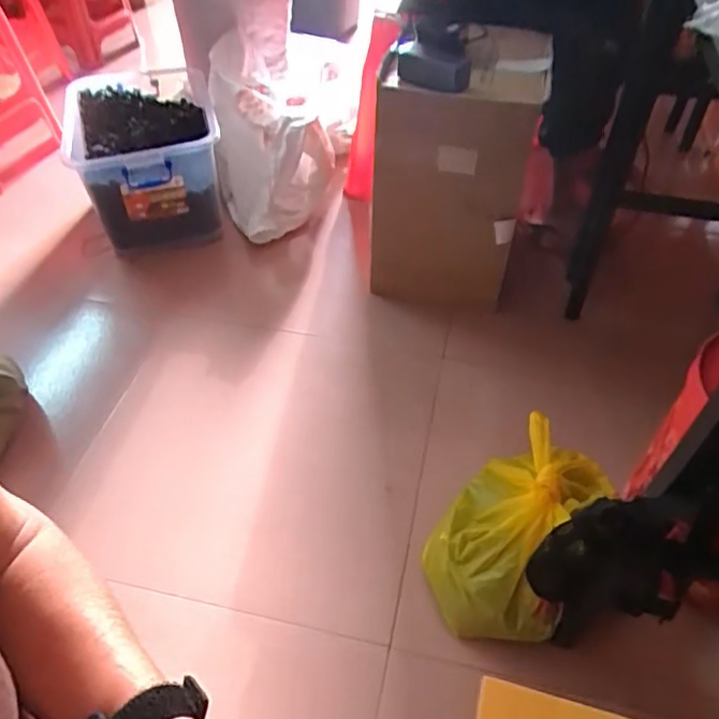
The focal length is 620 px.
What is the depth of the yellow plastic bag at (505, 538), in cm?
93.2
